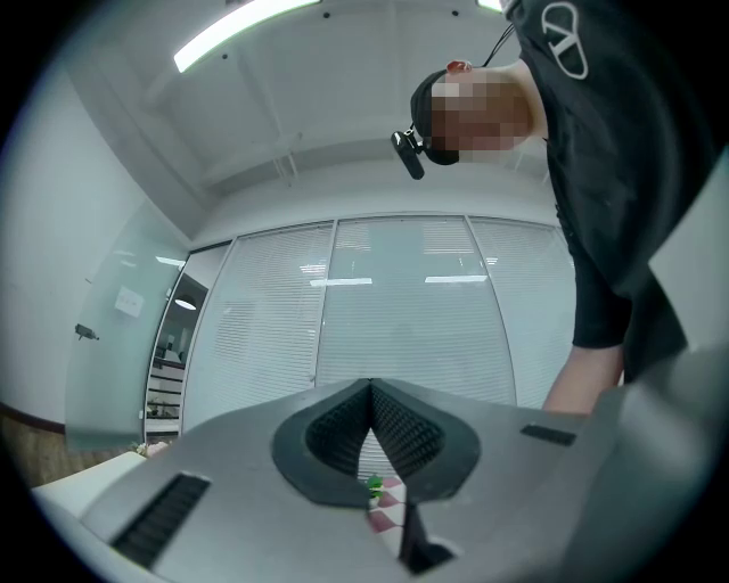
> Which is closest to the camera between the spot at (222, 374) and the spot at (232, 186)?
The spot at (222, 374).
> What depth would a depth sensor at the camera report for the spot at (261, 292) in millimeters?
Approximately 1140mm.
> what depth is the spot at (407, 211) at
Answer in millimeters.
Approximately 1258mm.
> Does the spot at (484, 264) lie farther from the camera than the spot at (469, 197)?
No.
